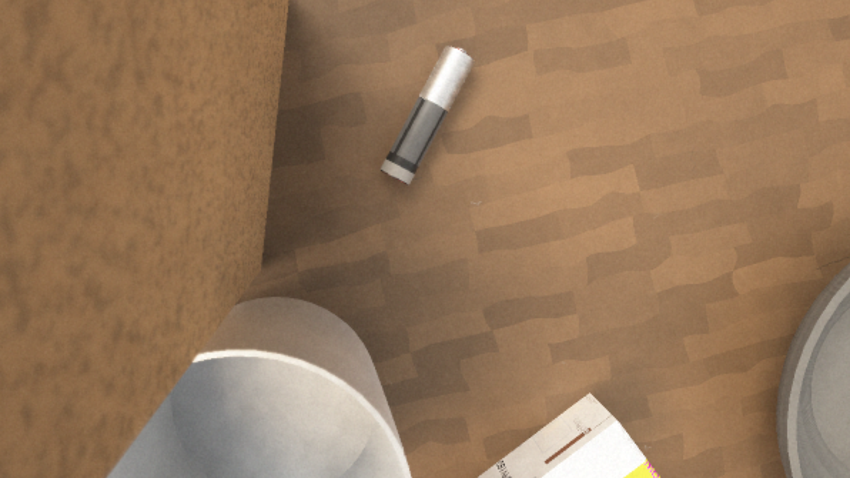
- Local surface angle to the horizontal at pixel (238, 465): 0°
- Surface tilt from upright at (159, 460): 4°
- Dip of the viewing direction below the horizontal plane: 80°
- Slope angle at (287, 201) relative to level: 0°
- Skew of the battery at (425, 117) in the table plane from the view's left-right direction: 61°
